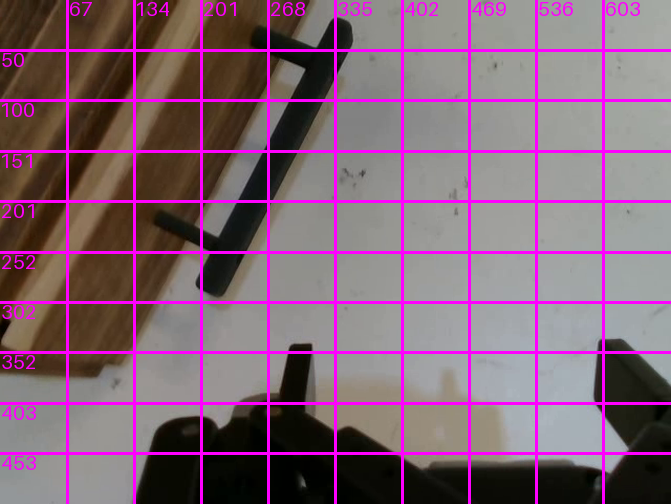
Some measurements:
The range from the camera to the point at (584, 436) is thirty-eight centimetres.
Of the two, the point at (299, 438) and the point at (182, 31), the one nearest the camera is the point at (299, 438).
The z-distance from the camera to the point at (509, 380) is thirty-nine centimetres.
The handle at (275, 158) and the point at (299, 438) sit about twenty-seven centimetres from each other.
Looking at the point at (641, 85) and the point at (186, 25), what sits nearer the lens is the point at (186, 25).
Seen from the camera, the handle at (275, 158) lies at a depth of thirty-seven centimetres.
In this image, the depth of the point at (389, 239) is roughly forty-two centimetres.
